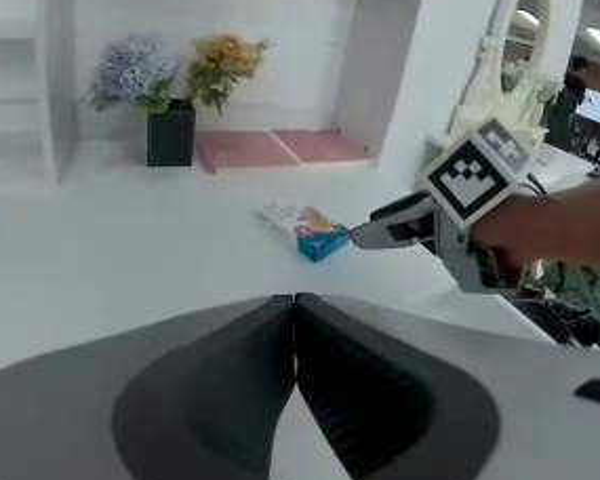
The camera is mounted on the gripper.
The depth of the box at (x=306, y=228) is forty-nine centimetres.
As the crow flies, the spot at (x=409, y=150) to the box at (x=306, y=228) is eighty-eight centimetres.
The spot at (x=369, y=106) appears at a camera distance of seventy-five centimetres.
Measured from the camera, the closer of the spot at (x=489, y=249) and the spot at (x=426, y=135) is the spot at (x=489, y=249).
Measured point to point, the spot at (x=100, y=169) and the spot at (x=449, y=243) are fifty-eight centimetres apart.
